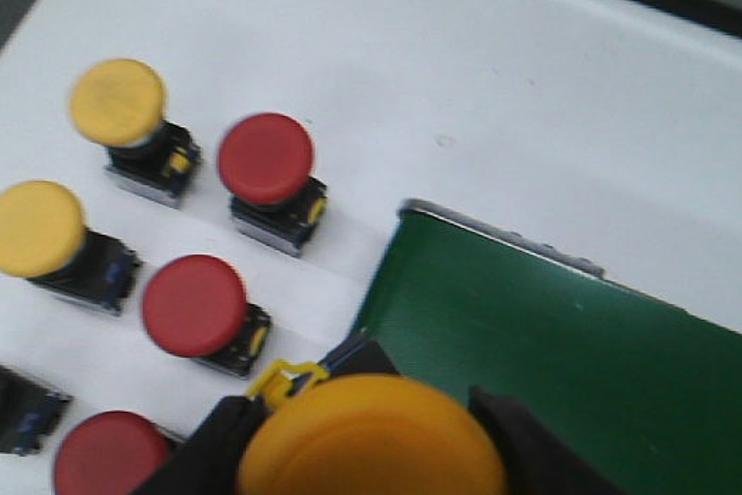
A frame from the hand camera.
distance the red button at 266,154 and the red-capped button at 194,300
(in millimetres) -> About 63 millimetres.
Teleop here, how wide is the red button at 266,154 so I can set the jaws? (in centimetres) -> About 3.6 centimetres.
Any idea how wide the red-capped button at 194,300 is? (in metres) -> About 0.037 metres.
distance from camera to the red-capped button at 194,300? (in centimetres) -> About 25.3 centimetres.
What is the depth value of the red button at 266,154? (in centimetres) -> About 26.9 centimetres.
